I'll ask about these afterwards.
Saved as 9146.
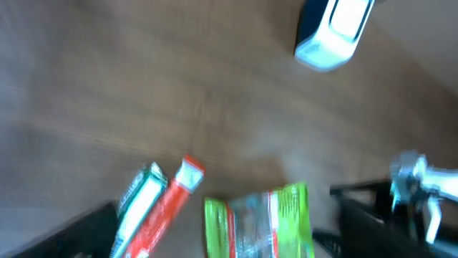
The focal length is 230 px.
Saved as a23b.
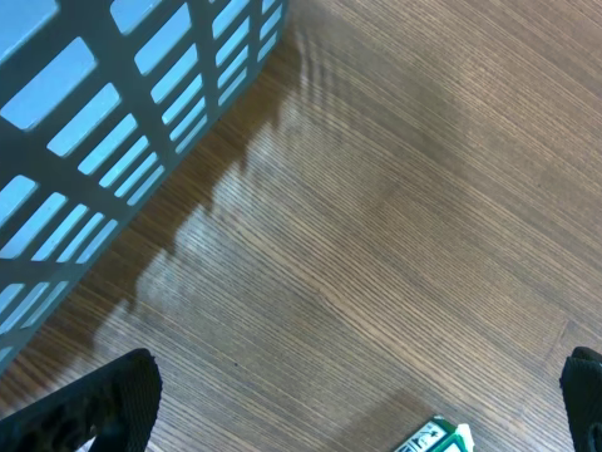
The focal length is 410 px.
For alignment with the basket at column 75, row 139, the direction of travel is left.
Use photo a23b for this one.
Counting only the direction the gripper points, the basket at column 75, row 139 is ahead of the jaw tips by six centimetres.
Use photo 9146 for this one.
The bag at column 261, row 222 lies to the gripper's right.
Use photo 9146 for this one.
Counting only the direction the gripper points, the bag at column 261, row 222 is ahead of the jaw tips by eighteen centimetres.
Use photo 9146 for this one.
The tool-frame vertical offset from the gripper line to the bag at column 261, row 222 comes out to twenty centimetres down.
